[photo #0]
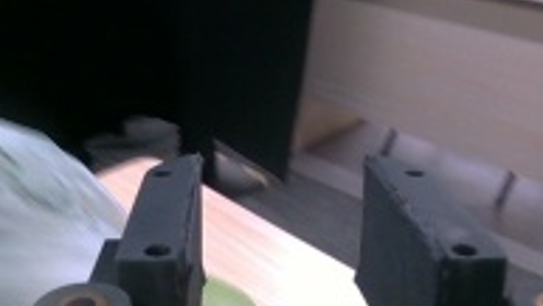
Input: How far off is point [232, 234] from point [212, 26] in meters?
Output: 1.12
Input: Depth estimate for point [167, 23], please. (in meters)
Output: 1.76
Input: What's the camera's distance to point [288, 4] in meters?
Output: 1.46
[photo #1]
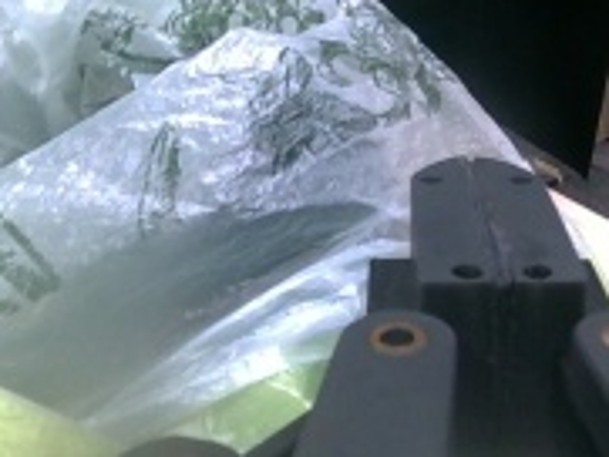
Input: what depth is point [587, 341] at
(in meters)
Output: 0.07
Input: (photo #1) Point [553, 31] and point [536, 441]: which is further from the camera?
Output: point [553, 31]
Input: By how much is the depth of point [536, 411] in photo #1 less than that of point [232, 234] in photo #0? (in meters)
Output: 0.51
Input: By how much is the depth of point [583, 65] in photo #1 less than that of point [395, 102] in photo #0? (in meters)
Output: 0.29
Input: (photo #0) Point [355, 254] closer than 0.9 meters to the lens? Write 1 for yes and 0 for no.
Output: 0
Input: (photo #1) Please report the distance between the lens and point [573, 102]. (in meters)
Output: 1.51
